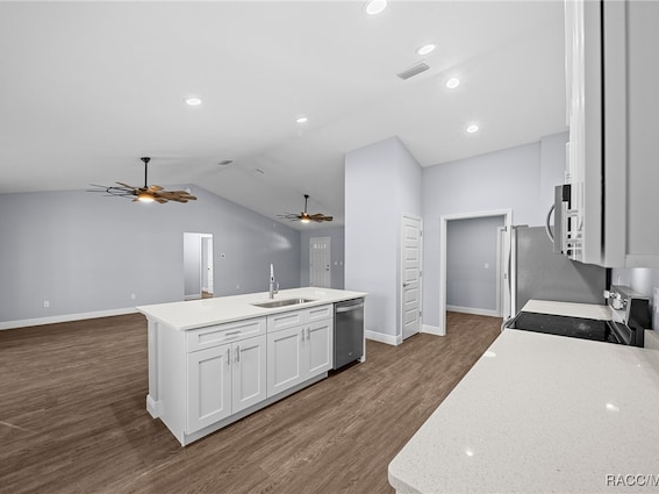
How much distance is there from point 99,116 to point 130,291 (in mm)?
5210

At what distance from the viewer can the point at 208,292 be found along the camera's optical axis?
9809 mm

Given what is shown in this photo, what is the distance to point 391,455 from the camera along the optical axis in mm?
2118

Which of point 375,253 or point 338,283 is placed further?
point 338,283

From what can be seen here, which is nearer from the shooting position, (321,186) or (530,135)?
(530,135)

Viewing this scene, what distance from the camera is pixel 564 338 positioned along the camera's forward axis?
176 cm

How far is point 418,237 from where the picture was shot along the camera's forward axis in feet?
17.3

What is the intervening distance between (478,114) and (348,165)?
2015 millimetres

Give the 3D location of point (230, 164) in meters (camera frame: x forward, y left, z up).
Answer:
(6.26, 2.05, 1.70)

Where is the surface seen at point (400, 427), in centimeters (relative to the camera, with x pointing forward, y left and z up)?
(248, -56, -144)

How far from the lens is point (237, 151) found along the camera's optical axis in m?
5.10

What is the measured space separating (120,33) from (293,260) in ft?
30.7

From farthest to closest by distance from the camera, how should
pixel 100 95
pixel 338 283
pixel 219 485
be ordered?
pixel 338 283, pixel 100 95, pixel 219 485

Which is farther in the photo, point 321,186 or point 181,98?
point 321,186

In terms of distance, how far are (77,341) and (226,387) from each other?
4.11 metres

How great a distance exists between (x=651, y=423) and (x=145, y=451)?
2.69 m

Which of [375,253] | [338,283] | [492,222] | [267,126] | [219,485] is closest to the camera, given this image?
[219,485]

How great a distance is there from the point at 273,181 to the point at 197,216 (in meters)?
2.72

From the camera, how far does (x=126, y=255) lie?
7014 mm

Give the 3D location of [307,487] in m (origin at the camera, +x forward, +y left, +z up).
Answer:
(1.83, 0.13, -1.44)

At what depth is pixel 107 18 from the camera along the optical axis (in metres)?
1.82

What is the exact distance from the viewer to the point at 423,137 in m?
4.52

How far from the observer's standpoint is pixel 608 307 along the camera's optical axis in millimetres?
2729
